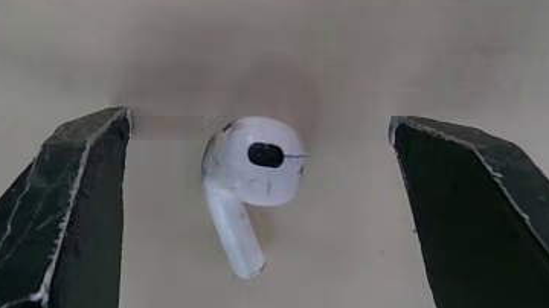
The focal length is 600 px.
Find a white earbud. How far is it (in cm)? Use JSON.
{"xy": [253, 157], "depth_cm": 10.4}
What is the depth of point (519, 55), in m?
0.107
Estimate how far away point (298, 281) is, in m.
0.112
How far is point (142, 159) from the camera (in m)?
0.106
